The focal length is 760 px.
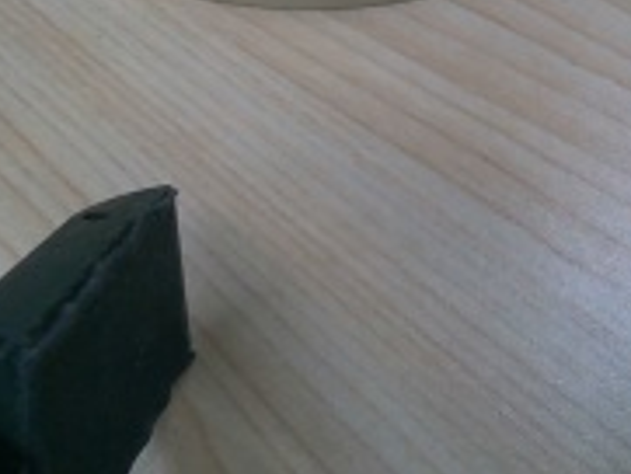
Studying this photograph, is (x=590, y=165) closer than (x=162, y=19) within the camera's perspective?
Yes

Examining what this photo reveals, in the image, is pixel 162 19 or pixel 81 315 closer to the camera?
pixel 81 315

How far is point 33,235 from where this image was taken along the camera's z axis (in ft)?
0.38

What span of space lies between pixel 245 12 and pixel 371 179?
0.04 meters

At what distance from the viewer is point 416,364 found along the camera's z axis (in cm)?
10.2

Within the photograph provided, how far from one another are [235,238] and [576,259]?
1.94 inches

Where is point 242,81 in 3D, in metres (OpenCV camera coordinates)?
(-0.012, -0.025, 0.124)

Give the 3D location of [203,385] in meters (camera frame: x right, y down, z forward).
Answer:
(-0.014, 0.019, 0.105)

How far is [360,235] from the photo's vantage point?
111 millimetres

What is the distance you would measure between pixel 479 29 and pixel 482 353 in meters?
0.06

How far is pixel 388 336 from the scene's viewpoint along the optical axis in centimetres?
10.4

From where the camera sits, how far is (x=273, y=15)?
0.425 feet

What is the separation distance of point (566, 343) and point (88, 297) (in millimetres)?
63

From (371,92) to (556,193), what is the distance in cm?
3.4

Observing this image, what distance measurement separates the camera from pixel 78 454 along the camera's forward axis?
66 millimetres

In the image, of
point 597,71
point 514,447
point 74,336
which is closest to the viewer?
point 74,336

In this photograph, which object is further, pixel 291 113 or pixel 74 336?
pixel 291 113

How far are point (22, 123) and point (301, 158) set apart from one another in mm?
45

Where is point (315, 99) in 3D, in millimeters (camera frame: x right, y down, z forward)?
(0, -22, 121)

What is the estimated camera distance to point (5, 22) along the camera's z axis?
0.14m

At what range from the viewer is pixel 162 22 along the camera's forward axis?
131 mm

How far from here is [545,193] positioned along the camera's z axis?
0.11 metres

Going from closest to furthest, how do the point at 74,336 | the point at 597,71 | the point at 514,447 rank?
1. the point at 74,336
2. the point at 514,447
3. the point at 597,71
